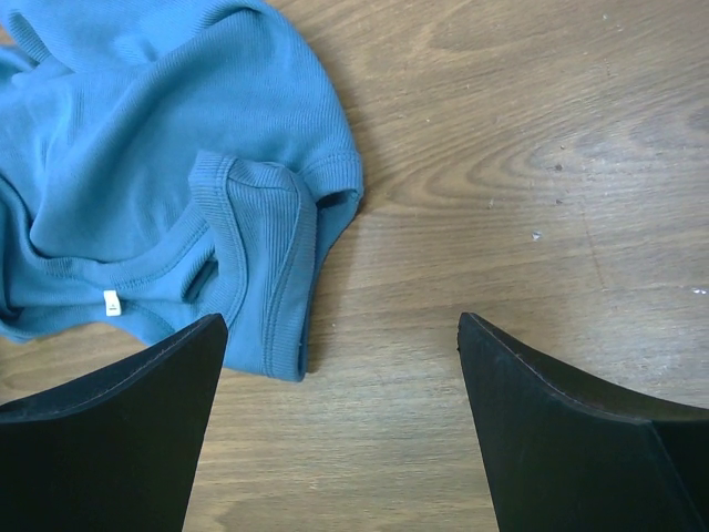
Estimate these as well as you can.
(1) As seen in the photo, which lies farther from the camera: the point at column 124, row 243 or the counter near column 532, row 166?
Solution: The point at column 124, row 243.
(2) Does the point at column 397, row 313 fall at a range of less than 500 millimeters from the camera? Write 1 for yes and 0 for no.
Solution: 1
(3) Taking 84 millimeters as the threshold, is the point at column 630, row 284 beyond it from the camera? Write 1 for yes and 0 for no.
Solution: 1
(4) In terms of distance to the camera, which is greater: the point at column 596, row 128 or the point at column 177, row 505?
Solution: The point at column 596, row 128.
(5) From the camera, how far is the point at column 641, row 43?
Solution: About 177 millimeters.
